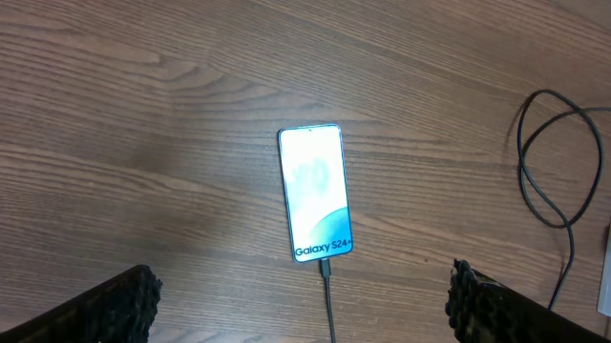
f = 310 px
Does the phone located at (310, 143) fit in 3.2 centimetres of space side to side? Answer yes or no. no
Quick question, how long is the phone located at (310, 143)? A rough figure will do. 15 centimetres
